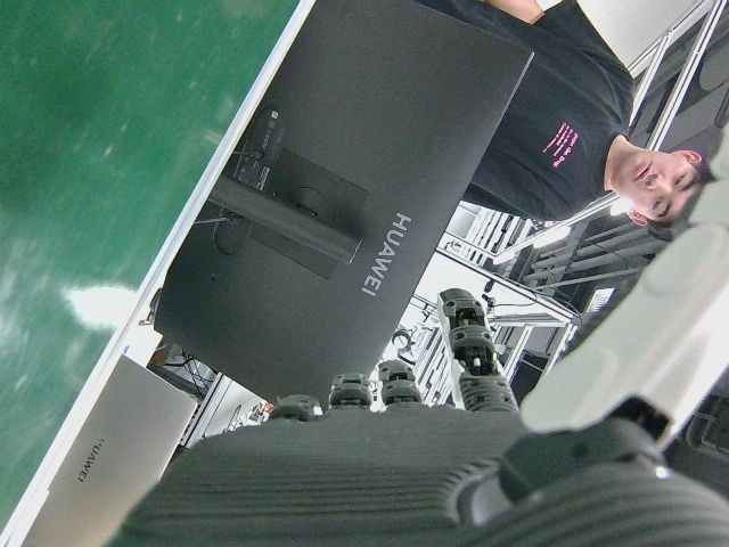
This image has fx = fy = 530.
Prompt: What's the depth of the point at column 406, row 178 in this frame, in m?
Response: 0.608 m

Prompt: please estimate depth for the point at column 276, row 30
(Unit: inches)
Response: 9.8 in

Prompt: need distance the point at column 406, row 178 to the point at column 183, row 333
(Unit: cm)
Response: 36.8 cm

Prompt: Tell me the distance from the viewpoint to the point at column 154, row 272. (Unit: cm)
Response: 25.0 cm

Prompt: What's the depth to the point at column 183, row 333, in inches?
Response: 28.3 in

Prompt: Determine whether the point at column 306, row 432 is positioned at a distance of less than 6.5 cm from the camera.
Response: no

